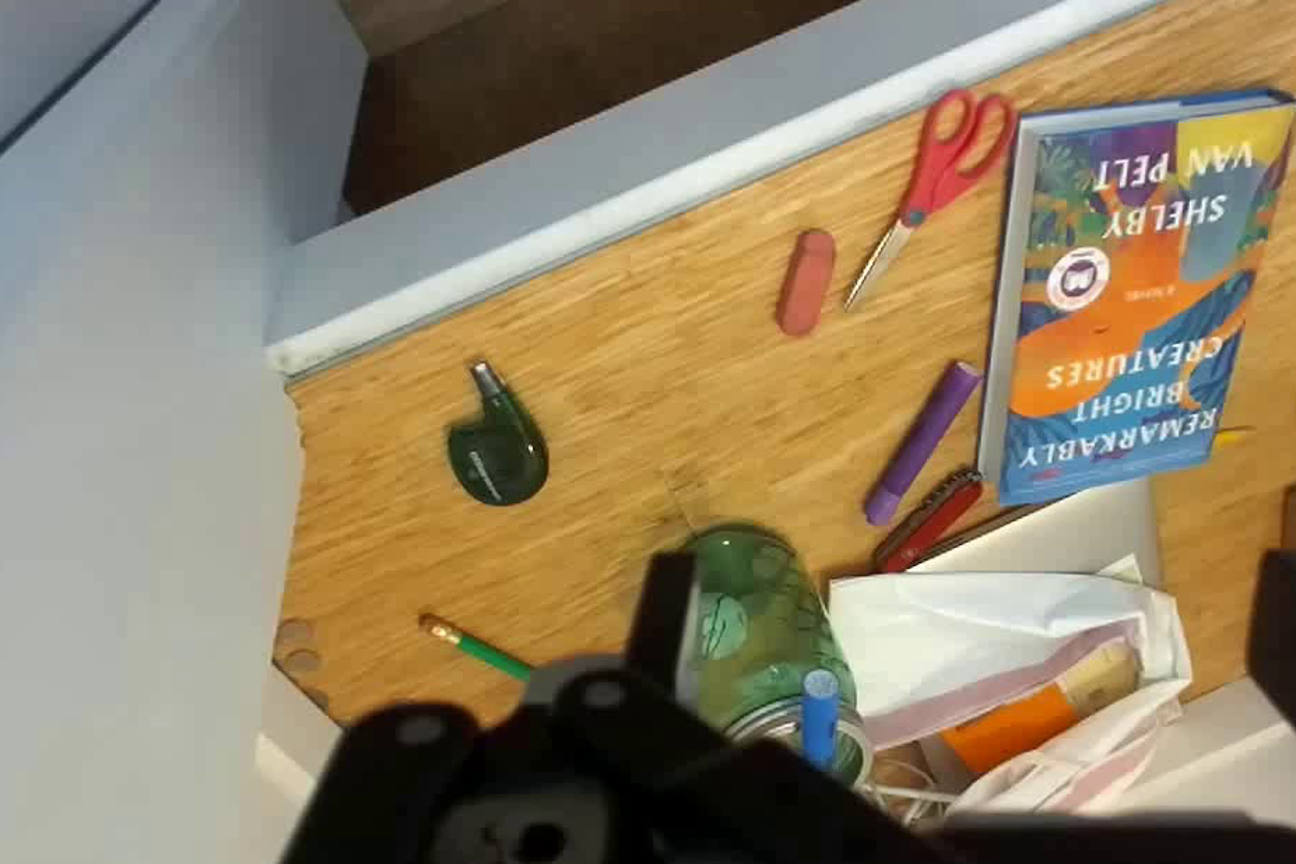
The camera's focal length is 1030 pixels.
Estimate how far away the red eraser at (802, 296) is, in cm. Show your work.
Actual size ≈ 5.9 cm
Edges: (791, 335), (822, 231)
Size in pixels = √((822 - 791)² + (335 - 231)²) = 109 px
Distance from the camera = focal length × actual size / size in pixels = 1030 × 5.9 / 109 = 55.8 cm
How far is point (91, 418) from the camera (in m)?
0.349
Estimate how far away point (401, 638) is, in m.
0.624
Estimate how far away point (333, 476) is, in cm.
55.1
